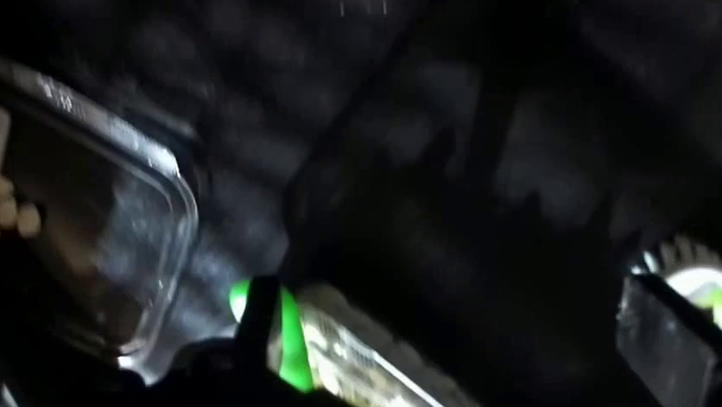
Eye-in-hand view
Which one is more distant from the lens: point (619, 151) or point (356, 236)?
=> Checking point (619, 151) against point (356, 236), the farther from the camera turns out to be point (356, 236).
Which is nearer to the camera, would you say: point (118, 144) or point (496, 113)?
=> Comparing how far point (118, 144) and point (496, 113) are from the camera, the nearer is point (496, 113).
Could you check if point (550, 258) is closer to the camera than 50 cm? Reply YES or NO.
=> YES
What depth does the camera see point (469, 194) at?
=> The distance from the camera to point (469, 194) is 26.8 cm.
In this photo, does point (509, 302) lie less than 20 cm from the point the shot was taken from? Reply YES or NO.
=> NO
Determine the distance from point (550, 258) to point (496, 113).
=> The actual distance between point (550, 258) and point (496, 113) is close to 6.8 cm.
